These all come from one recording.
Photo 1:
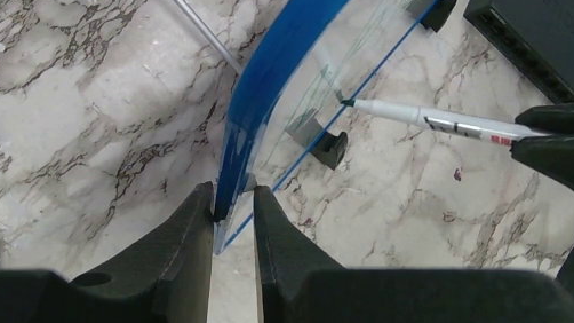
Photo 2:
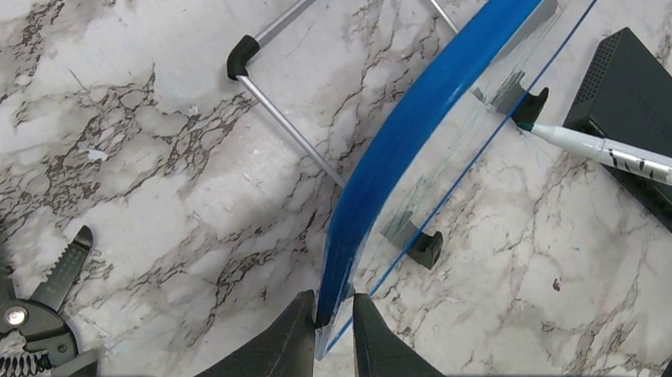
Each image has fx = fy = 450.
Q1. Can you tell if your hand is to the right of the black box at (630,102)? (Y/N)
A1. N.

